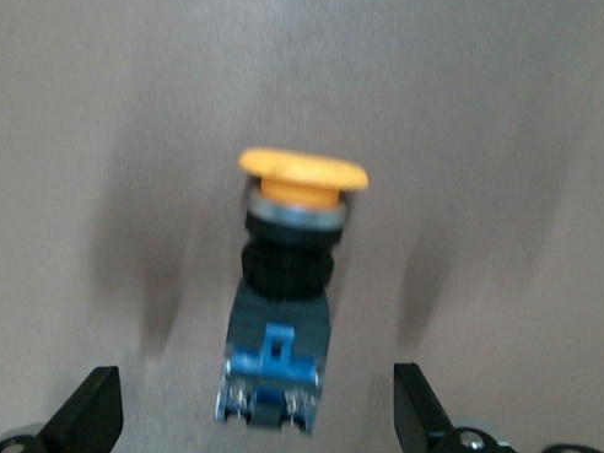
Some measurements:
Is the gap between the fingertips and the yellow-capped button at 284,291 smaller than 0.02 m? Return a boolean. false
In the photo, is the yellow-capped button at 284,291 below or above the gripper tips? above
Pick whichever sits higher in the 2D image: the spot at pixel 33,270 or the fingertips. the spot at pixel 33,270
